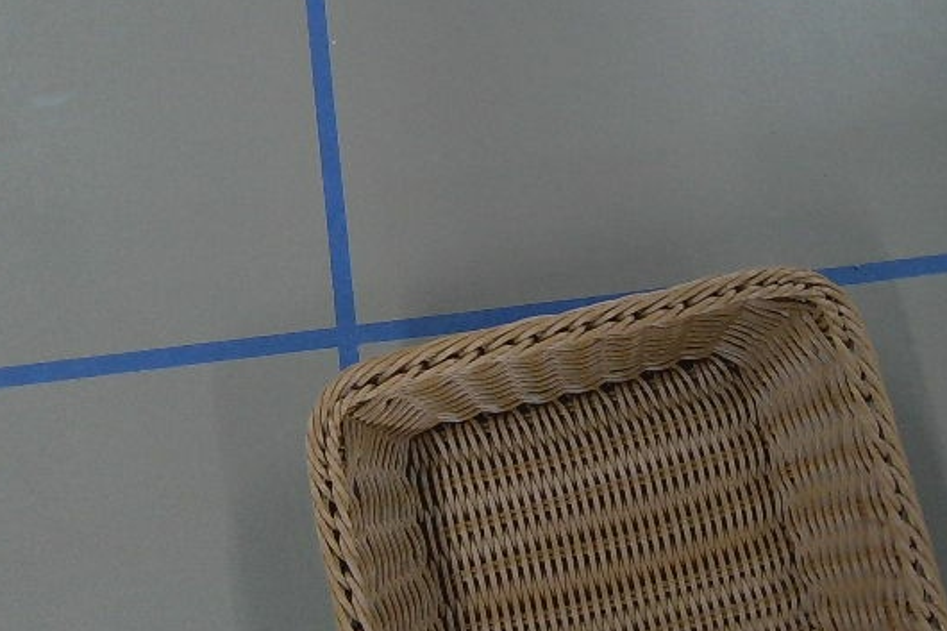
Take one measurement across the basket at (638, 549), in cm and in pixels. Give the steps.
Actual size ≈ 24.8 cm
Edges: (329, 586), (909, 470)
Size in pixels = √((909 − 329)² + (586 − 470)²) = 591 px
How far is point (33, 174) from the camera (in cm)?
43.7
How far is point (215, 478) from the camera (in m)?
0.409
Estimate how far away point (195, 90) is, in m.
0.450
